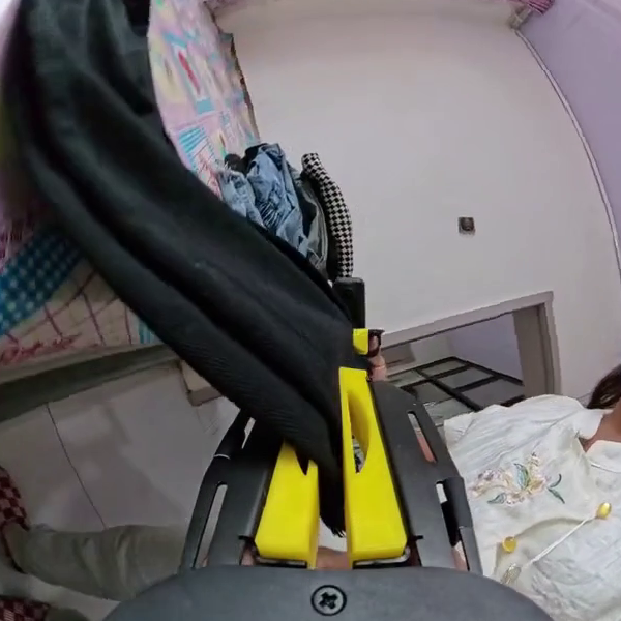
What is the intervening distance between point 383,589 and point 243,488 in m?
0.04

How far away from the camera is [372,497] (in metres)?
0.06

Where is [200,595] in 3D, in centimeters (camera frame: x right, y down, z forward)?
(-2.3, 5.1, 3.5)

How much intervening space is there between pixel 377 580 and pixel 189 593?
0.122ft

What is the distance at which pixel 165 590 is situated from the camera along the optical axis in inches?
1.41

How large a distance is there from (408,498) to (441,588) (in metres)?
0.03

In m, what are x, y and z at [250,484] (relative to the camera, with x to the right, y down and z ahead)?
(-0.017, 0.046, 0.068)

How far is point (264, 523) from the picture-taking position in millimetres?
58

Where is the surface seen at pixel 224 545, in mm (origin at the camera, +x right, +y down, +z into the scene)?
(-22, 53, 52)

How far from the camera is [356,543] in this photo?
52 millimetres

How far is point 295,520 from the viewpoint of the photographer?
0.192ft

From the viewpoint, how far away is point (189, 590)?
0.04m

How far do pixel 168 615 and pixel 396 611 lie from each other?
44mm

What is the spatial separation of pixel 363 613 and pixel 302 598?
1.2 cm

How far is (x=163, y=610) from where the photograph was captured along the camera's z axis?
31 mm

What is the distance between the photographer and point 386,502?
0.06 meters

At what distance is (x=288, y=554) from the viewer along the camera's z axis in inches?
2.00

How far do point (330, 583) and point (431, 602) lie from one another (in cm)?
2.0
